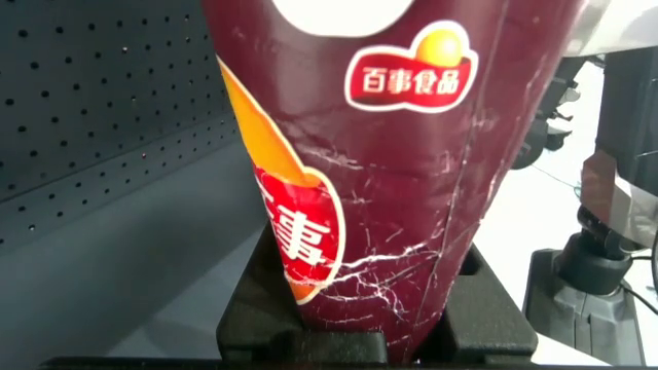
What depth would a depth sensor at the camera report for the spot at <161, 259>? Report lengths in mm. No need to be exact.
340 mm
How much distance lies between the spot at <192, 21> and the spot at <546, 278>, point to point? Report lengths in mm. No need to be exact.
540 mm
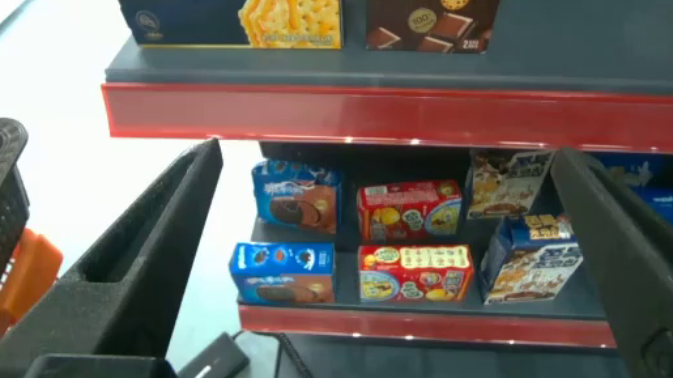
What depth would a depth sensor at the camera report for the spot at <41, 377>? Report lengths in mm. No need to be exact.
64 mm
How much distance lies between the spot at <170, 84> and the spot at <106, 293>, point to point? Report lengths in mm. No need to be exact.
246 mm
